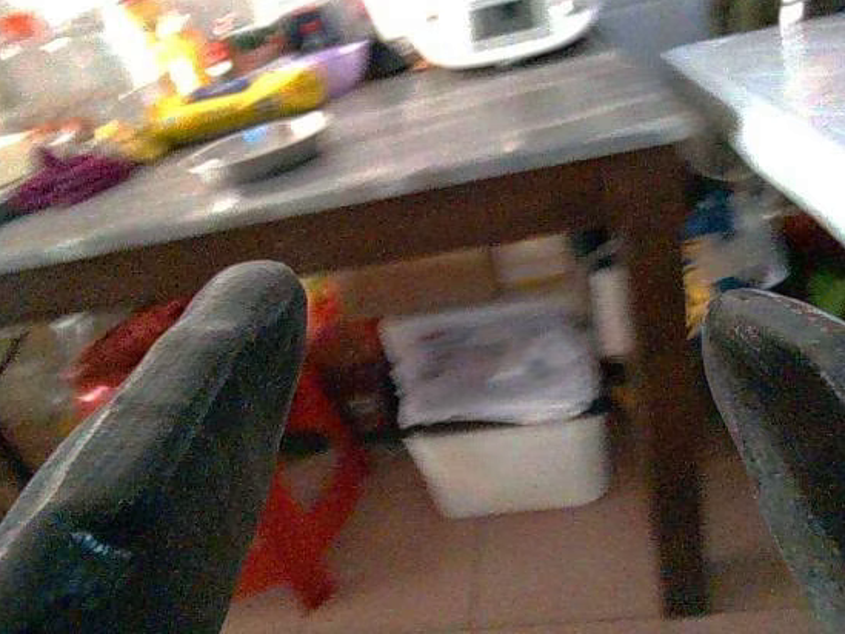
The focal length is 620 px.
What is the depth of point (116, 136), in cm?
80.4
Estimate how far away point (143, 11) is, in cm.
104.8
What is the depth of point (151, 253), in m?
0.58
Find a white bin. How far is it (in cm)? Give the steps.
Pixel: (510, 456)
Endpoints: (422, 476), (608, 458)
Size in the image = √((608 − 422)² + (476 − 458)²) = 187 px
Actual size ≈ 29.9 cm
Depth = focal length × actual size / size in the image = 620 × 29.9 / 187 = 99.1 cm
